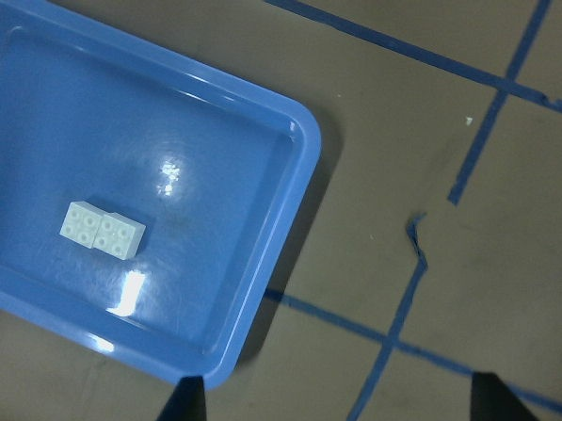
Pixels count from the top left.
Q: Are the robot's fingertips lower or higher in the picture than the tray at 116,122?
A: Lower
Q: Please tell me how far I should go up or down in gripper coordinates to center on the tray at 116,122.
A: Up 12.4 cm
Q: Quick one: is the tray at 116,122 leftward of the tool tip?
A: Yes
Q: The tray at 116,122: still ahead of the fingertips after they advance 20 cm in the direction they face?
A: Yes
